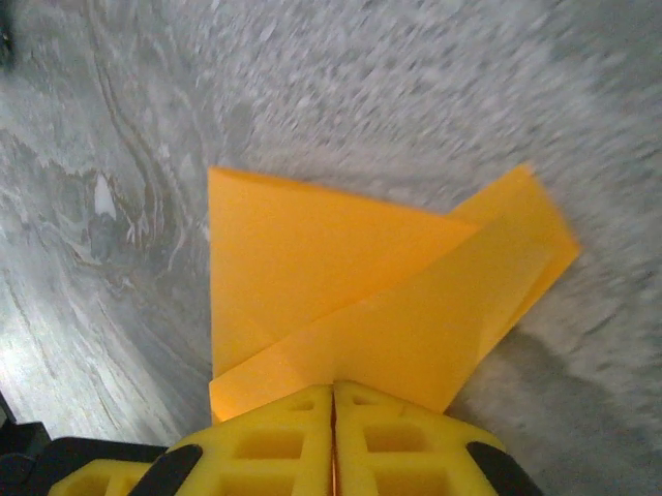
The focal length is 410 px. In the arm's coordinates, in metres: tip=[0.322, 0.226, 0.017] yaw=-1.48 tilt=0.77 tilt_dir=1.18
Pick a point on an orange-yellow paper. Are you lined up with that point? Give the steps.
Orange-yellow paper: pixel (338, 286)
Where the gripper would land if lowered vertically: (343, 397)
Offset right in the picture ≈ 0.003 m
Offset up in the picture ≈ 0.028 m
Picture right, in the arm's axes = (cos(yaw), sin(yaw)) = (cos(-1.48), sin(-1.48)) = (0.091, -0.996)
Picture up, in the arm's axes = (-sin(yaw), cos(yaw)) = (0.996, 0.091)
Move = offset right * picture right + offset up * picture up = 0.003 * (0.091, -0.996) + 0.028 * (0.996, 0.091) = (0.028, 0.000) m
Target = tip + move = (0.322, 0.226) + (0.028, 0.000) = (0.350, 0.226) m
Length of the move = sqrt(0.028^2 + 0.000^2) = 0.028 m
Lined up (within 0.02 m)? 0.028 >= 0.02, so no
